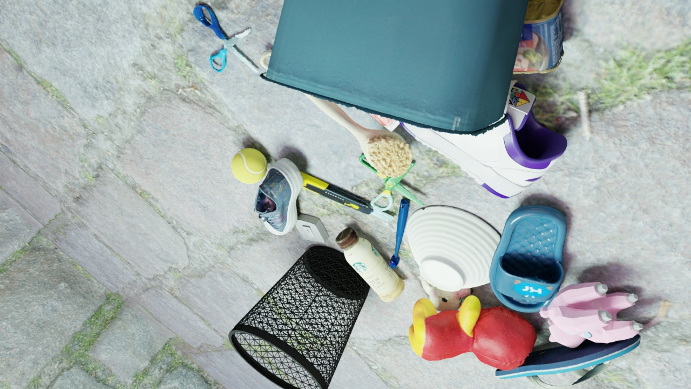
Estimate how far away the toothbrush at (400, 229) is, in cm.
87.1
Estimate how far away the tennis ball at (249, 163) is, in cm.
91.0
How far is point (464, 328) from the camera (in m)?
0.808
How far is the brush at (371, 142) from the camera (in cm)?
71.0
